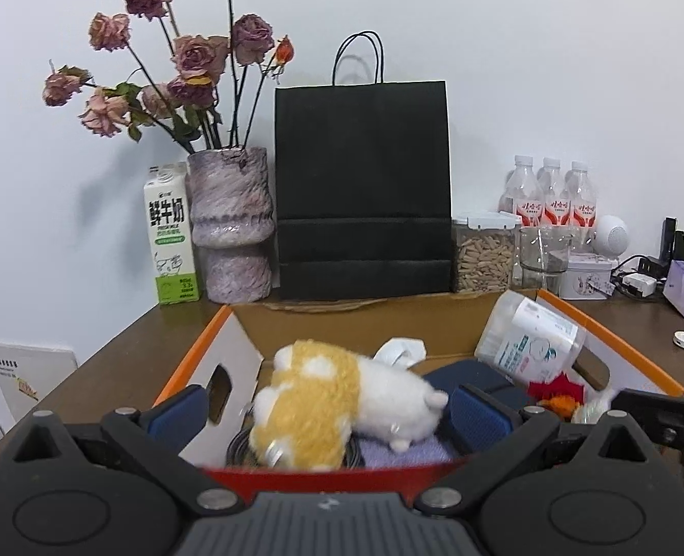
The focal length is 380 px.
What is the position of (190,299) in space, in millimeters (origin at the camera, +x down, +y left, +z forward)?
(35, 254, 608)

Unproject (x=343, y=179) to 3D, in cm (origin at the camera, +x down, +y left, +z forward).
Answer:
(-14.2, -0.3, 53.7)

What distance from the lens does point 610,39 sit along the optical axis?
1.733ft

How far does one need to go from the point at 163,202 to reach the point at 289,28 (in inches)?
14.82

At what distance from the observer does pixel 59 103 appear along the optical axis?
441mm

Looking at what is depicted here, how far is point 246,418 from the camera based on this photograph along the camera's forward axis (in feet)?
0.939

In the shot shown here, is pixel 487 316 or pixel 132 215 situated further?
pixel 132 215

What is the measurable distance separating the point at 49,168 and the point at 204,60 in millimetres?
540

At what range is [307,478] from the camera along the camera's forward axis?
0.147 meters

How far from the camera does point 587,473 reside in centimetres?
5.7

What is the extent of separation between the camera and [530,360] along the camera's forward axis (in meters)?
0.285

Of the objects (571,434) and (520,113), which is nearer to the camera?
(571,434)

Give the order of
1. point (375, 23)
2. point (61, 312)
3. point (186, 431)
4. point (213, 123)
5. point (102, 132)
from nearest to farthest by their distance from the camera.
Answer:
point (186, 431)
point (102, 132)
point (213, 123)
point (375, 23)
point (61, 312)

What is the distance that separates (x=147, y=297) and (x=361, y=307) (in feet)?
1.772

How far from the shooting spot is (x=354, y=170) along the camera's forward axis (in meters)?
0.533

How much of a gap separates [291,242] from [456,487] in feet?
1.688

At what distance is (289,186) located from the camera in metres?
0.541

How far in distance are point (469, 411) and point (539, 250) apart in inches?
20.29

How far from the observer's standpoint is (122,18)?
1.302 feet

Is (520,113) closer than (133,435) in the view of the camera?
No

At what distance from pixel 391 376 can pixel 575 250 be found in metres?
0.522

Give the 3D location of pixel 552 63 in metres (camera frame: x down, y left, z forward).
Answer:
(-0.409, -0.400, 0.560)

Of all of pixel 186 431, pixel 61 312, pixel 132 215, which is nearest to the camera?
pixel 186 431
